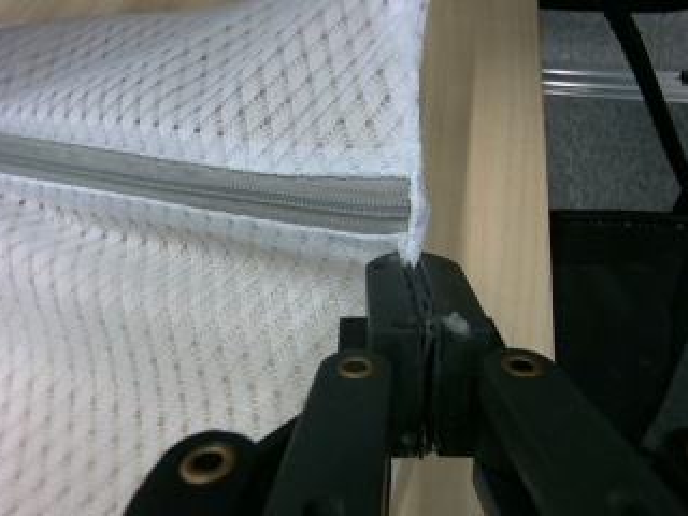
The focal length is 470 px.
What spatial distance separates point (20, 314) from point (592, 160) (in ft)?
2.572

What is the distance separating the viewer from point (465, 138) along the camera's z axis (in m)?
0.157

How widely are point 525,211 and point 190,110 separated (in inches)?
4.32

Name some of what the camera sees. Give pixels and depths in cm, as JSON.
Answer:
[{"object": "zipper", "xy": [164, 183], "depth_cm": 14.6}]

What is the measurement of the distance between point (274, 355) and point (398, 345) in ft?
0.160

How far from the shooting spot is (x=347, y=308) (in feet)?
0.376

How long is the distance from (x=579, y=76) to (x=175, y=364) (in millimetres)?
914

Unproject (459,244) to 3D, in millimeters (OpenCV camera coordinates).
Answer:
(34, -4, 136)

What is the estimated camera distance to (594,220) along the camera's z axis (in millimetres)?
230

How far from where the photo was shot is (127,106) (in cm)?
15.7

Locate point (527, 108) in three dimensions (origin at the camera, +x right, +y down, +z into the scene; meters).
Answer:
(0.065, -0.053, 0.160)

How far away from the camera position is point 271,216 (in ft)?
0.441

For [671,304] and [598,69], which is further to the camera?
[598,69]

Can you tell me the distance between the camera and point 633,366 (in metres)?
0.158

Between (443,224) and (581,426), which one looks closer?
(581,426)

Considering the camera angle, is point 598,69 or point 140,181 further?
point 598,69

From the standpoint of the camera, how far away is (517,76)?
6.64 inches

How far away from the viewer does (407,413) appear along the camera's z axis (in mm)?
73
